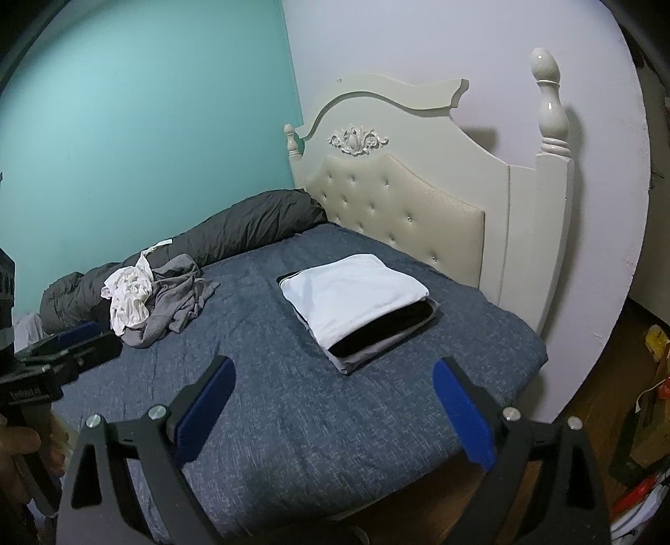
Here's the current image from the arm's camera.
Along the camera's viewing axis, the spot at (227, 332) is 0.674 metres out.
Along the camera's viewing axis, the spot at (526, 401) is 0.591 metres out.
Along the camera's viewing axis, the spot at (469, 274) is 0.589 metres out.
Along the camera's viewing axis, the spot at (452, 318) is 0.518 metres out.
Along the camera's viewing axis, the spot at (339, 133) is 0.838 metres out.
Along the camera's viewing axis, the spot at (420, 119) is 0.511 metres out.
